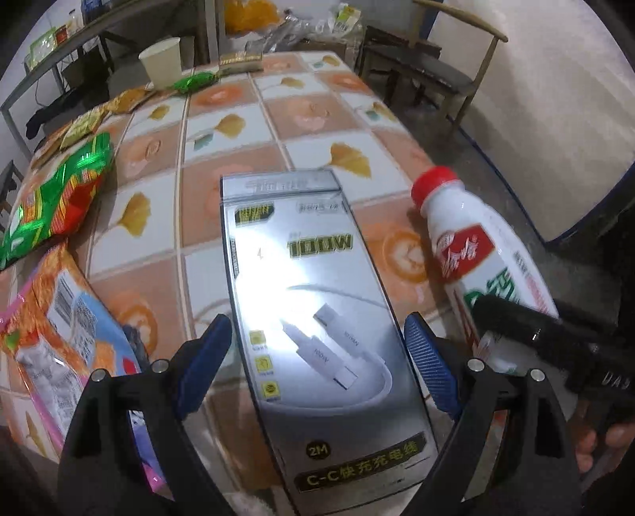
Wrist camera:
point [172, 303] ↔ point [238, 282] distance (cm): 6.1
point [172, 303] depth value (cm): 13.7
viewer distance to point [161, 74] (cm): 25.0
